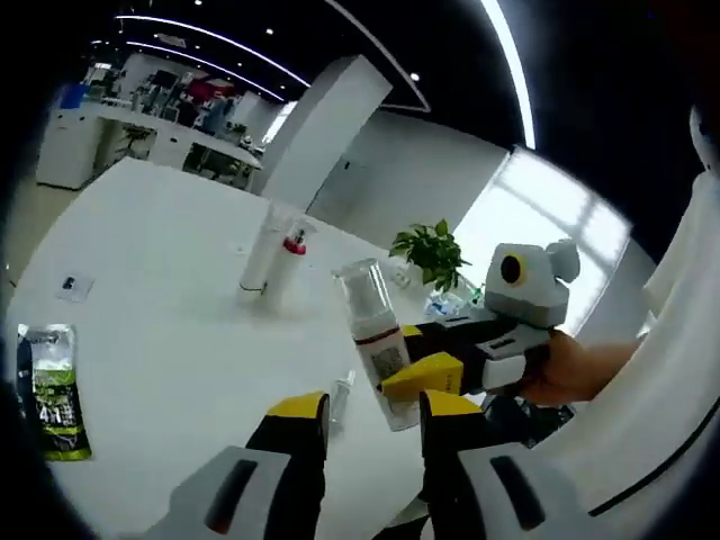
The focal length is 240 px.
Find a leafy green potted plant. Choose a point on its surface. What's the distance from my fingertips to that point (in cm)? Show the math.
Where the fingertips would meet: pixel (366, 376), depth ≈ 12.4 cm
Leafy green potted plant: pixel (429, 248), depth ≈ 104.7 cm
Forward = object depth − fingertip depth = 104.7 − 12.4 = 92.3 cm
Right of the fingertips ≈ 26.6 cm
Down from the fingertips ≈ -21.7 cm
Distance = √(forward² + right² + down²) = √(92.3² + 26.6² + (-21.7)²) = 98.5 cm
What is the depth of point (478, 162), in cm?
239.8
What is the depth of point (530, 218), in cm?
207.5
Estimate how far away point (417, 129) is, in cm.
287.0
